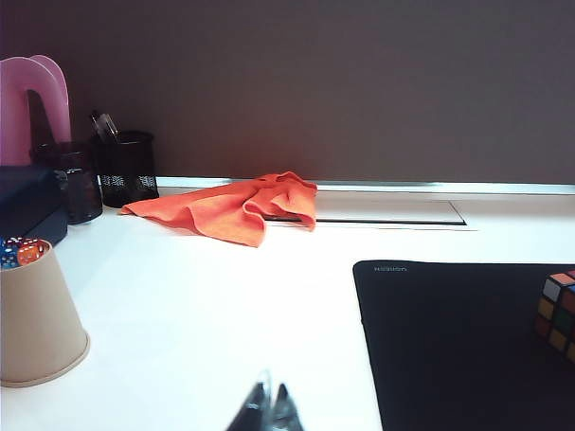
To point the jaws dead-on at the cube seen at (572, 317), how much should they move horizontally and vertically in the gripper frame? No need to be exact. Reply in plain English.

To center the cube seen at (572, 317) on the tool axis, the gripper moves 9 inches to the right and 6 inches down.

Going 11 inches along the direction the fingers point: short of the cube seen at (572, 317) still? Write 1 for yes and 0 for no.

0

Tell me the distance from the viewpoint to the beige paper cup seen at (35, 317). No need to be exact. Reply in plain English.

The image puts the beige paper cup seen at (35, 317) at a depth of 13 inches.

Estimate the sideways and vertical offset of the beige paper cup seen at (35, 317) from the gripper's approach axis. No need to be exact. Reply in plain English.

Aligning the claw with the beige paper cup seen at (35, 317) in the tool frame takes 8 inches to the left and 5 inches down.

